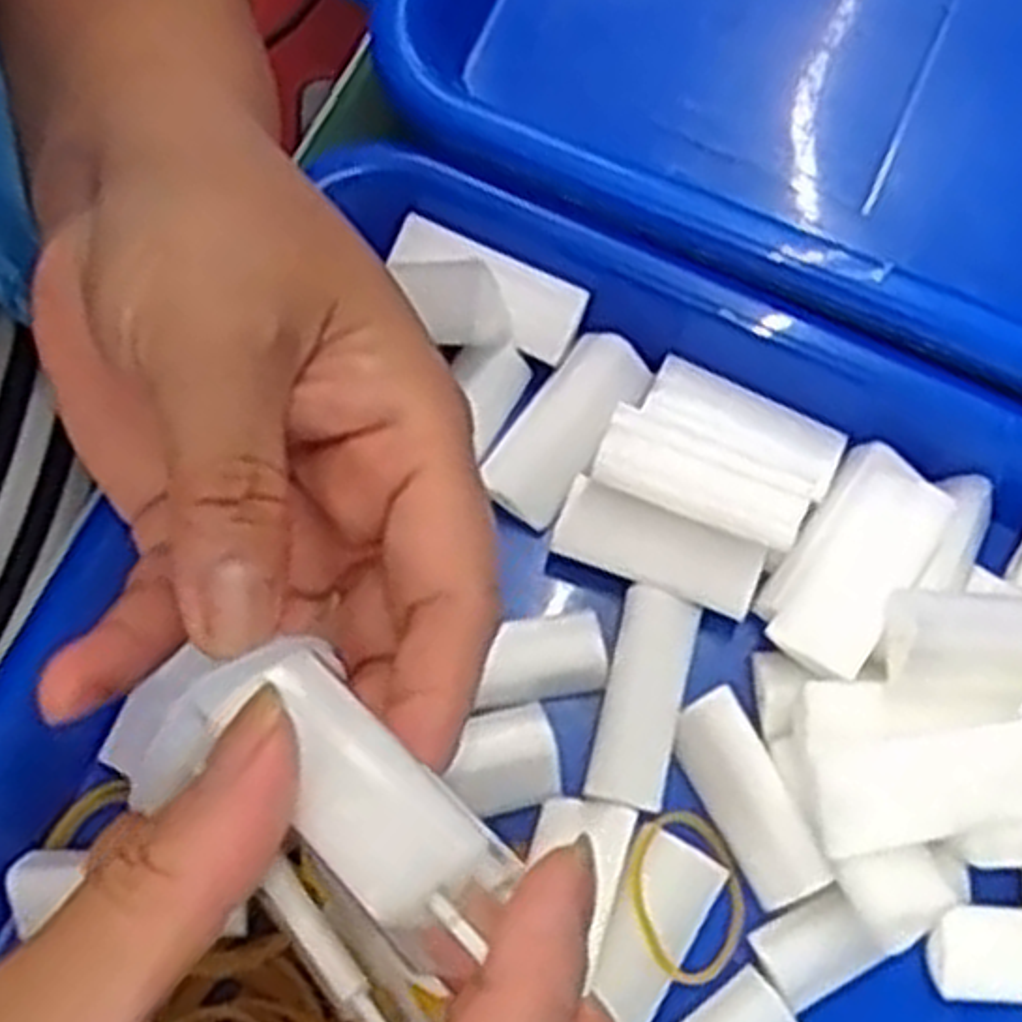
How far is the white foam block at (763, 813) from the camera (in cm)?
30.1
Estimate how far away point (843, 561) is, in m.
0.297
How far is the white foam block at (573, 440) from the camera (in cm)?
32.4
